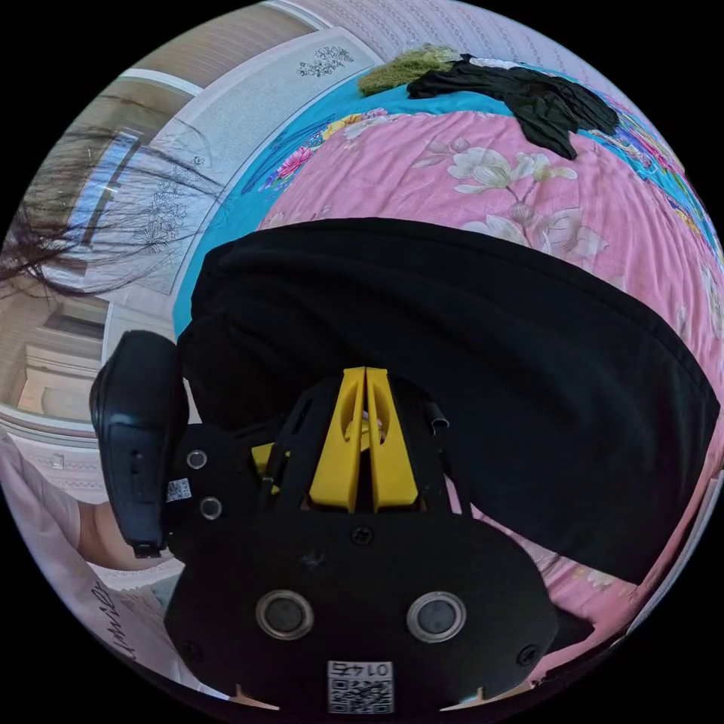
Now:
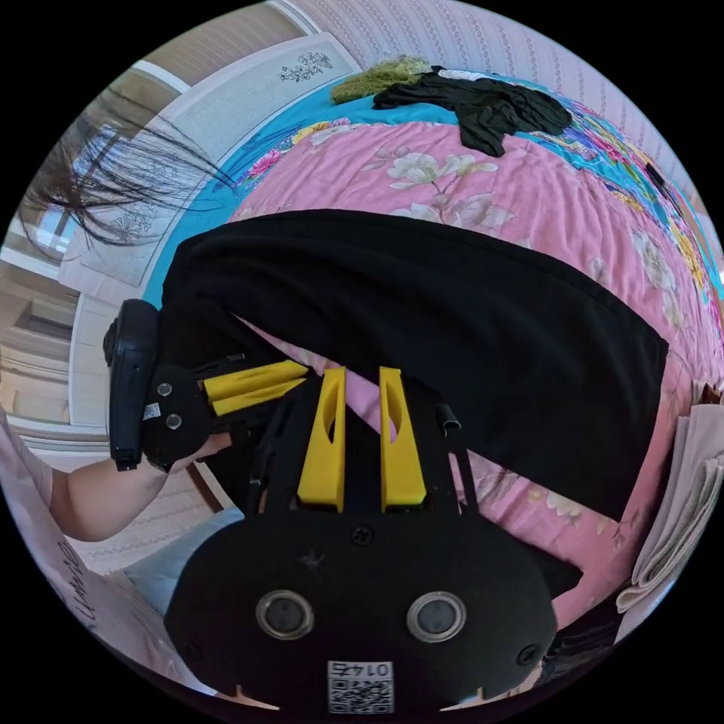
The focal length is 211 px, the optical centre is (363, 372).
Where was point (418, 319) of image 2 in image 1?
[505, 387]
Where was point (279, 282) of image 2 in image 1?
[320, 316]
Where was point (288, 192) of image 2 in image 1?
[324, 195]
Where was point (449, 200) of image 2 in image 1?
[532, 213]
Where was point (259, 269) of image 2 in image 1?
[294, 296]
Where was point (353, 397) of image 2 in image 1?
hidden
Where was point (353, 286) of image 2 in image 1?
[420, 332]
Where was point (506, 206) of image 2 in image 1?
[598, 229]
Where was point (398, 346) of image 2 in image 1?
[476, 421]
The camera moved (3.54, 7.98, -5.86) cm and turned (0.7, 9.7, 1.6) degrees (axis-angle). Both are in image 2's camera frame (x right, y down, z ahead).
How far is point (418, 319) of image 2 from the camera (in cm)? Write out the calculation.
Same point in image 1: (505, 387)
Lens distortion: too large to triangulate
Estimated depth ~ 25.6 cm
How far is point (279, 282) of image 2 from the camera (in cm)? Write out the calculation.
Same point in image 1: (320, 316)
Lens distortion: too large to triangulate
Estimated depth ~ 31.3 cm
